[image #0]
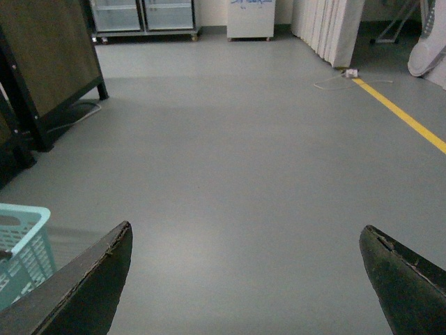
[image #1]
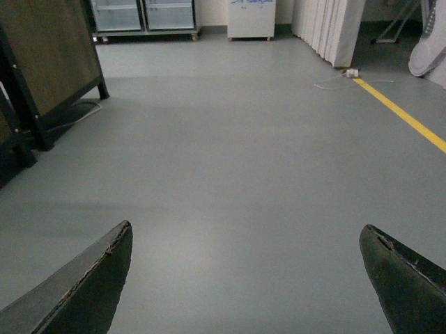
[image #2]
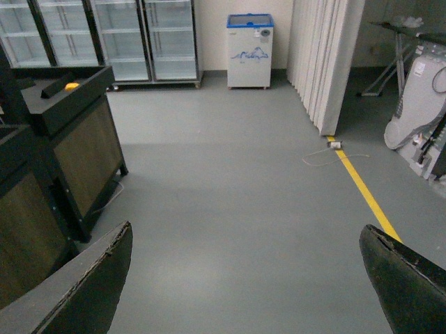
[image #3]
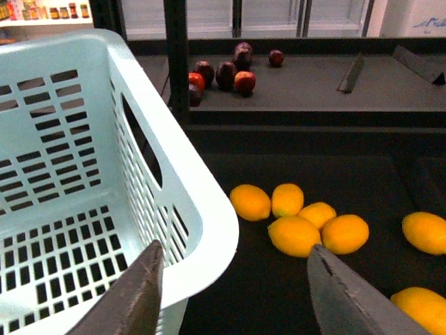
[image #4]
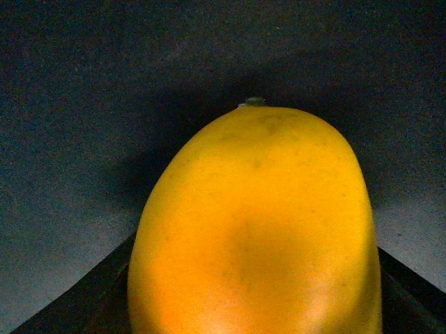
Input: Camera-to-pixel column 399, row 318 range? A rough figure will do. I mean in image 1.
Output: around 0.08 m
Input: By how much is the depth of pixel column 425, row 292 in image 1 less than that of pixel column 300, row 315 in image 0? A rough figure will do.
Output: 0.53 m
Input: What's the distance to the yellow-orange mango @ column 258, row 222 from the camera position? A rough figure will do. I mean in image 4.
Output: around 0.06 m
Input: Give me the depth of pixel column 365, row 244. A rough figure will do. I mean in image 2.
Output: around 0.10 m
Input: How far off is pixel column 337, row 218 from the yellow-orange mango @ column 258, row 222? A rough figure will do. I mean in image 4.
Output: around 0.02 m
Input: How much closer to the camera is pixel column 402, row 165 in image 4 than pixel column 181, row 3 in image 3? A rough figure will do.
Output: 0.67 m
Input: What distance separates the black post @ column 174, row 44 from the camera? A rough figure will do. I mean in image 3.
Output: around 0.82 m
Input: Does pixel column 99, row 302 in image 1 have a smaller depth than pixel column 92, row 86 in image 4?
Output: yes
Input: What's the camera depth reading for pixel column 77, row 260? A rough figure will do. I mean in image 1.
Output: around 0.08 m
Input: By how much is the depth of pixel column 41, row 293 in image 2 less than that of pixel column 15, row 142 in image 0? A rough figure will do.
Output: 1.00 m
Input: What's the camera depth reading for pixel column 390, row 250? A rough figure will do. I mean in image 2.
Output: around 0.08 m
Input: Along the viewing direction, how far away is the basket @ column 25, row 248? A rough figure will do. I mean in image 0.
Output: around 0.54 m
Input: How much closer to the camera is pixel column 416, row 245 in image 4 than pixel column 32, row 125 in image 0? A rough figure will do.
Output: 1.05 m
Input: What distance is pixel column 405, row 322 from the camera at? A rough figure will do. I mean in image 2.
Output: around 0.08 m
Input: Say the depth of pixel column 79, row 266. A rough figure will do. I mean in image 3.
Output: around 0.37 m
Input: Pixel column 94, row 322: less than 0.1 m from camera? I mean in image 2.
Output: yes
